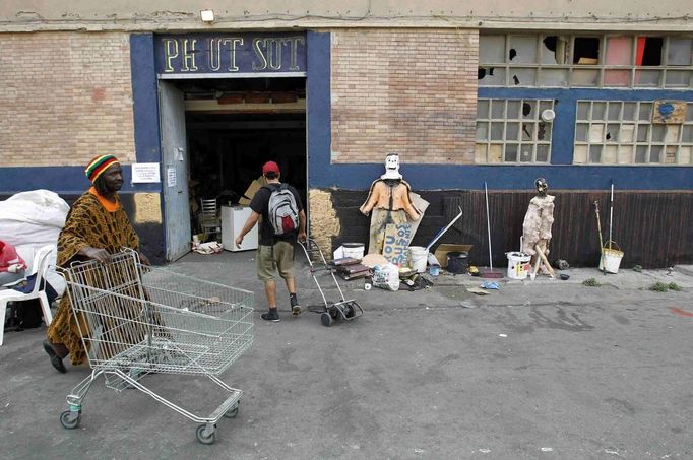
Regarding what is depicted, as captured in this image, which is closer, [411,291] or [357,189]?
[411,291]

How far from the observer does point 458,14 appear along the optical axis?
841 centimetres

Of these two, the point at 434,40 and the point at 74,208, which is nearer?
the point at 74,208

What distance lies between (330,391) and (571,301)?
14.2 feet

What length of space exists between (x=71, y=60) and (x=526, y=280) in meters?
8.38

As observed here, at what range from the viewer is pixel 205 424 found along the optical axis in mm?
3318

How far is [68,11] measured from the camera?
325 inches

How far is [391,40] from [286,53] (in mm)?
1809

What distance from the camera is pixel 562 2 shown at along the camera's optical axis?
8453 millimetres

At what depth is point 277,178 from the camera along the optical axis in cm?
599

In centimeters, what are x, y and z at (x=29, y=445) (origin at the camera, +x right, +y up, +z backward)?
(-212, -144, -333)

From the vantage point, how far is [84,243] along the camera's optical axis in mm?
3822

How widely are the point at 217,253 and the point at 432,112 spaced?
4.96m

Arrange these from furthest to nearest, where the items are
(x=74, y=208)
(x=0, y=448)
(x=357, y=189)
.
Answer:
(x=357, y=189), (x=74, y=208), (x=0, y=448)

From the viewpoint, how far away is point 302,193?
53.0 ft

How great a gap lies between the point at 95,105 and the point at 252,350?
228 inches

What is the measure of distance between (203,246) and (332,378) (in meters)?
6.29

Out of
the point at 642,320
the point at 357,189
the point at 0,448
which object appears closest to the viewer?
the point at 0,448

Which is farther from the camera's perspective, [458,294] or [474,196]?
[474,196]

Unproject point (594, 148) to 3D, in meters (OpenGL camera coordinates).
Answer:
(4.47, 1.46, -8.94)

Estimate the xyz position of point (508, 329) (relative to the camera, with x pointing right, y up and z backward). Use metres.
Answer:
(1.87, -1.15, -5.74)

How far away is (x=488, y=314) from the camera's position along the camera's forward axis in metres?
6.32

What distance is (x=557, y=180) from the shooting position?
8.81 metres
